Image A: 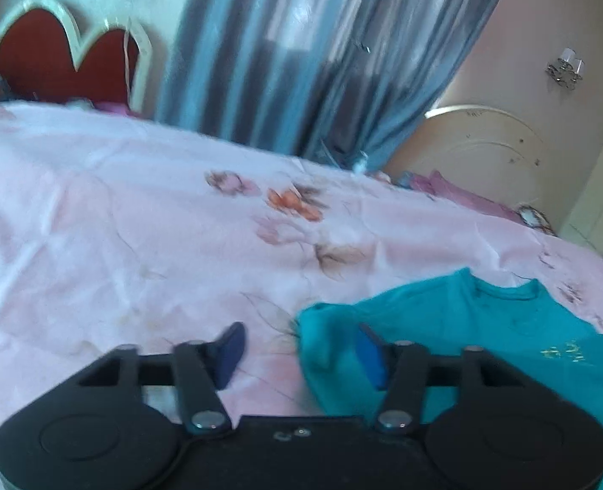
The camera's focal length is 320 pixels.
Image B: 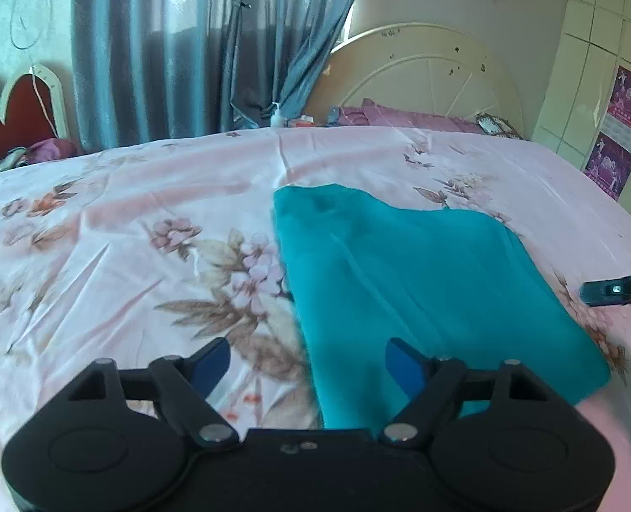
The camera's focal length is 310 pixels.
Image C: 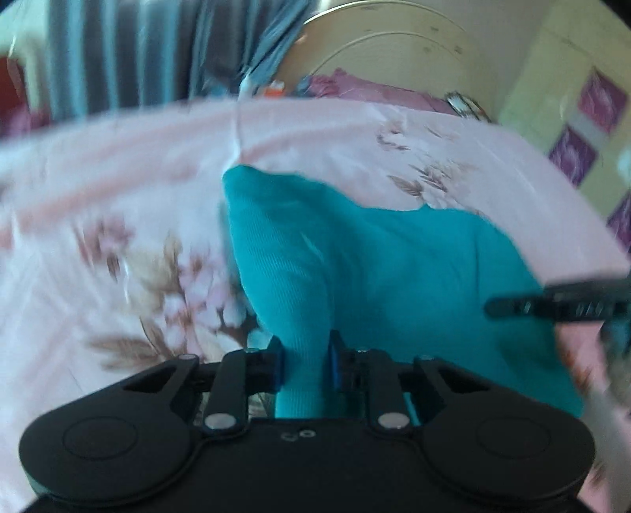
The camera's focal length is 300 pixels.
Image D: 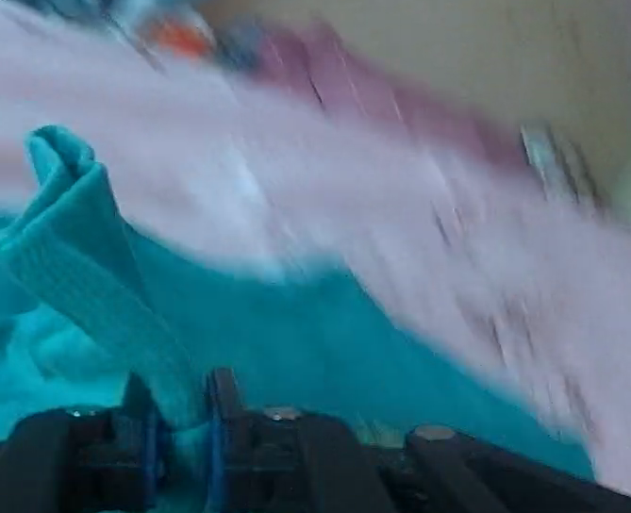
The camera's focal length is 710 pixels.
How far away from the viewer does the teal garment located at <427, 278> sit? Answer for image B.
~22.7 centimetres
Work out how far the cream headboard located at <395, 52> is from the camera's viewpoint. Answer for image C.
~129.8 centimetres
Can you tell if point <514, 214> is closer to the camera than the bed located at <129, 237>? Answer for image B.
no
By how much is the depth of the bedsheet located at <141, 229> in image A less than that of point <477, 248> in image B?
6.5 centimetres
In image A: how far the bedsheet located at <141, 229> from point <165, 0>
~143.0 centimetres
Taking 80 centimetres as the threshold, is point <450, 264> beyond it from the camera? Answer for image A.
no
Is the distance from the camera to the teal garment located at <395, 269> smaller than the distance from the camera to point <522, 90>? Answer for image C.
yes
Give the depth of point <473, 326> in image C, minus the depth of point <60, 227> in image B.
-5.2 centimetres
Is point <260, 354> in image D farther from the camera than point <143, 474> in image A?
yes
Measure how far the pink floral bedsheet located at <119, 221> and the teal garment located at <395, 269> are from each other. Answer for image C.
~23.4 centimetres
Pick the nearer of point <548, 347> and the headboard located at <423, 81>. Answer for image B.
point <548, 347>
